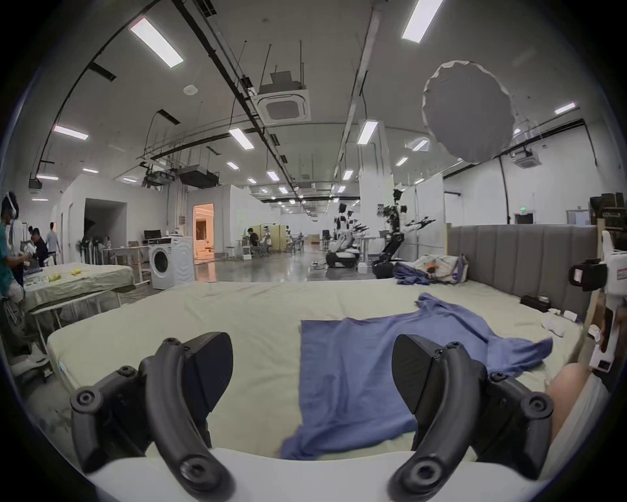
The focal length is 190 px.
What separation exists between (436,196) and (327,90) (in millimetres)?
4462

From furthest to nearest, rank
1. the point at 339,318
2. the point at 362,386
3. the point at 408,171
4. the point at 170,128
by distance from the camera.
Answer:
the point at 408,171
the point at 170,128
the point at 339,318
the point at 362,386

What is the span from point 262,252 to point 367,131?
5524 millimetres

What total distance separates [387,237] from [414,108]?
5.276m

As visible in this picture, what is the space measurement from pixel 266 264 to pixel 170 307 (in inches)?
184.74

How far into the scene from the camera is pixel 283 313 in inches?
26.83

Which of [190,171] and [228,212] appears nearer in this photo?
[190,171]

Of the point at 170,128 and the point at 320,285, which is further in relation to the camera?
the point at 170,128

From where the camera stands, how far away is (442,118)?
1007mm

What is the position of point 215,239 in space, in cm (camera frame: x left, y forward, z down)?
(395.4, 679.0, -49.2)

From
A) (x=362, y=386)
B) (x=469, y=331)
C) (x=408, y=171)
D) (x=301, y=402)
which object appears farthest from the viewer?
(x=408, y=171)

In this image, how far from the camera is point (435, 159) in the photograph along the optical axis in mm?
6631

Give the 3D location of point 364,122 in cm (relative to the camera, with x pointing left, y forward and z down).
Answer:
(-122.0, 364.7, -311.8)

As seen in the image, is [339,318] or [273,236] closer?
[339,318]

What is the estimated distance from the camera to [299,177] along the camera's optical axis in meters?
8.363

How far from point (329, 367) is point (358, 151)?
7579 mm

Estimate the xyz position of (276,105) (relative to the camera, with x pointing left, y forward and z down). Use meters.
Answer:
(0.700, 2.731, -2.748)

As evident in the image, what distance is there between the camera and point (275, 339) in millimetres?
495

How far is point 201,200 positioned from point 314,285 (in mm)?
7695

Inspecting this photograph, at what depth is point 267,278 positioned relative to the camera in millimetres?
3632

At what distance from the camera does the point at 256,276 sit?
3.861 meters

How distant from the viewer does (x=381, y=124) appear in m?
5.701

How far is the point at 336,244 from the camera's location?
451.9cm
